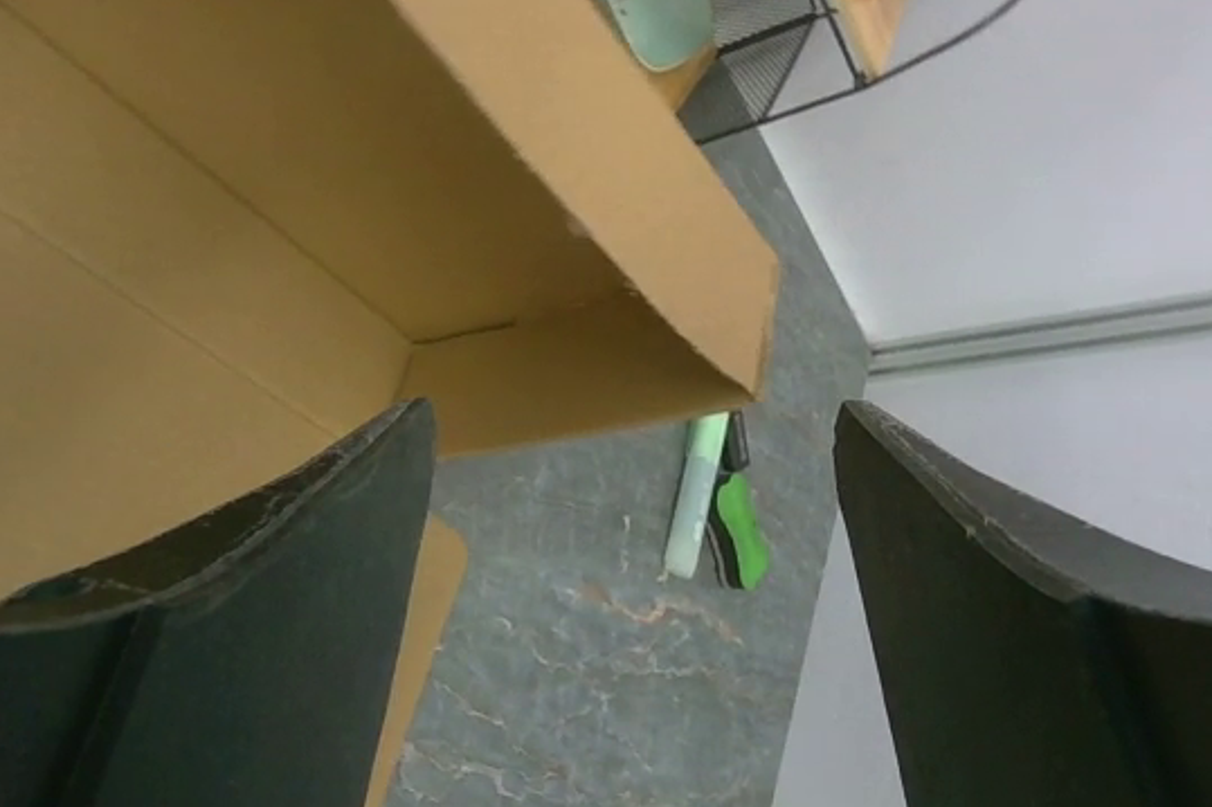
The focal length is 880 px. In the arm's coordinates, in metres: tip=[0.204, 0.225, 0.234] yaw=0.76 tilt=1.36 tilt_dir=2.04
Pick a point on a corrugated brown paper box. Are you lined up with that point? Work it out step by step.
Corrugated brown paper box: at (300, 149)
Where the gripper would land if lowered vertically: (69, 508)
Gap right in the picture ≈ 0.029 m
Gap up in the picture ≈ 0.121 m
Picture right, in the arm's axes = (cos(yaw), sin(yaw)) = (cos(0.76), sin(0.76)) = (0.725, 0.689)
Picture up, in the arm's axes = (-sin(yaw), cos(yaw)) = (-0.689, 0.725)
Move = gap right × picture right + gap up × picture up = 0.029 × (0.725, 0.689) + 0.121 × (-0.689, 0.725) = (-0.062, 0.108) m
Target = tip + move = (0.204, 0.225) + (-0.062, 0.108) = (0.142, 0.333) m
Distance to move = √((-0.062)² + 0.108²) = 0.125 m
Lined up (within 0.02 m)? 0.125 ≥ 0.02, so no
